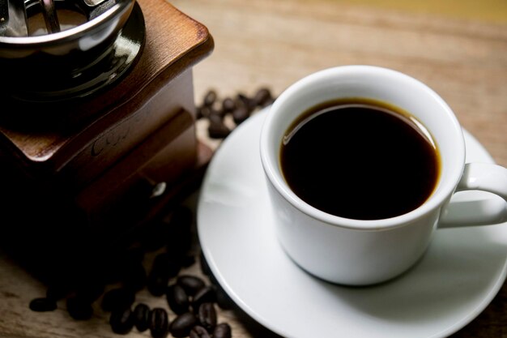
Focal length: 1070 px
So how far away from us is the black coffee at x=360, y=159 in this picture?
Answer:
44.0 cm
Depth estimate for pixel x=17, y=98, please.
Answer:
40.7 cm
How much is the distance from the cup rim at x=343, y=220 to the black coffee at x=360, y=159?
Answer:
5.2 cm
